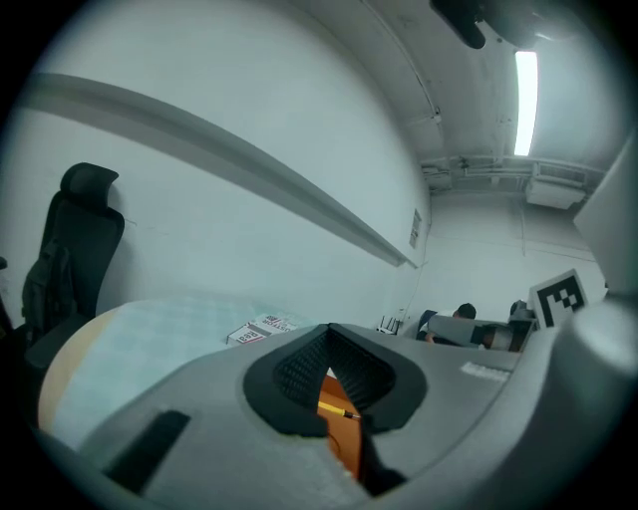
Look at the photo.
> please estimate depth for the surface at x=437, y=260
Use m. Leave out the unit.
2.303
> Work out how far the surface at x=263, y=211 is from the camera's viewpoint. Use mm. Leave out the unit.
806
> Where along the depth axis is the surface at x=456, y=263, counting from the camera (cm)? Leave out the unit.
207.4
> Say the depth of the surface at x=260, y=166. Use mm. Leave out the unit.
736
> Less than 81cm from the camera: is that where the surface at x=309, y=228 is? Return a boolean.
false
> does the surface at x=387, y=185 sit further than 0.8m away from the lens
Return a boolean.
true
